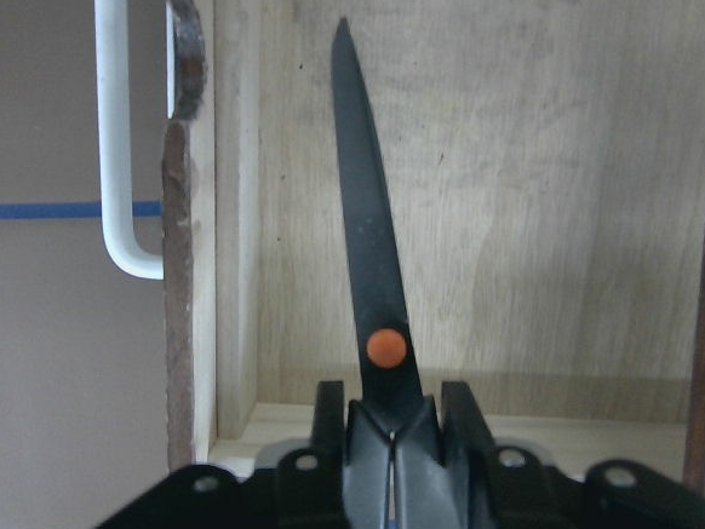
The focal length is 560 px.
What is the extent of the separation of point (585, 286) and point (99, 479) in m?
0.339

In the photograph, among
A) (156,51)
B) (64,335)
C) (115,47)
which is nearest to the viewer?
(115,47)

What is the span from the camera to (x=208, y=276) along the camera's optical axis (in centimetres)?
21.1

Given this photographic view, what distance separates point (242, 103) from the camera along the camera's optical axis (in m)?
0.219

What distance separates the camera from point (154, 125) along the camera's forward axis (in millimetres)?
352

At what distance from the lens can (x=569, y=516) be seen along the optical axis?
0.102 metres

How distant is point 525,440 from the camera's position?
255mm

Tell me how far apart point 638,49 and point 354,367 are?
0.188 meters

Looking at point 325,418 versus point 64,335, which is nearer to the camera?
point 325,418

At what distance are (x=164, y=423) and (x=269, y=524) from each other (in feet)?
1.003

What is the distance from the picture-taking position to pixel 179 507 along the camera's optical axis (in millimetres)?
100

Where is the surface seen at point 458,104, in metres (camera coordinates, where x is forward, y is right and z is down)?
(0.241, 0.046, -0.069)

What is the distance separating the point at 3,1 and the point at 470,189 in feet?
1.001

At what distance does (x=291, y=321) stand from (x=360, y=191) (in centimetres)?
12.3

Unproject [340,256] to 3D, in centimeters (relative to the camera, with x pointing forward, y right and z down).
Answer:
(25.3, -0.5, -0.4)

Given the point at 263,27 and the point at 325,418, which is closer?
the point at 325,418

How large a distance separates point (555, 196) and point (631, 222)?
0.122ft

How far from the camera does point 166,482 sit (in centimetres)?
10.8

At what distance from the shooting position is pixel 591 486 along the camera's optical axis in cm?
10.8

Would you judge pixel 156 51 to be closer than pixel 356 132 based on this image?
No

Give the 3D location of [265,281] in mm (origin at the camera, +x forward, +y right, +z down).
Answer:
(255, -39, 8)

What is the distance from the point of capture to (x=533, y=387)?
26.5cm

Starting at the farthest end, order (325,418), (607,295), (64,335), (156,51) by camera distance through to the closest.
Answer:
1. (64,335)
2. (156,51)
3. (607,295)
4. (325,418)
